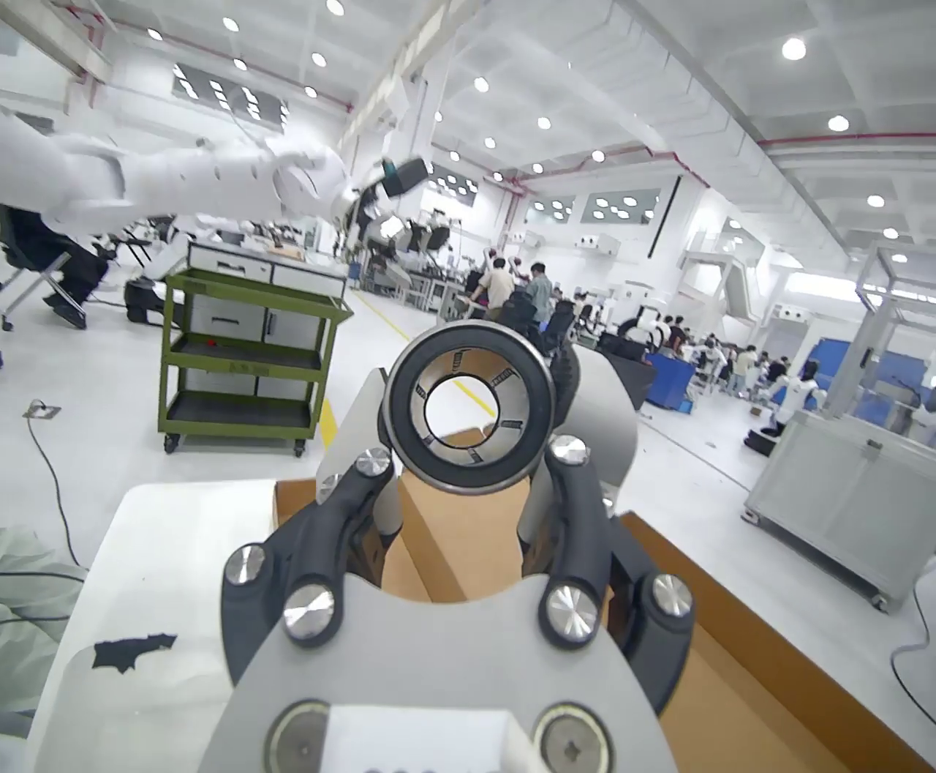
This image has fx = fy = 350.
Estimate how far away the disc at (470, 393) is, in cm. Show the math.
True size ≈ 5.1 cm
Edges: (454, 491), (483, 321)
Size in the image = √((483 - 454)² + (491 - 321)²) = 172 px
Distance = focal length · true size / size in the image = 350 · 5.1 / 172 = 10.4 cm
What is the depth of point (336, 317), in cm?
149.9
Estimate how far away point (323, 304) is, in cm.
146.1
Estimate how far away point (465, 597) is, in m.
0.460
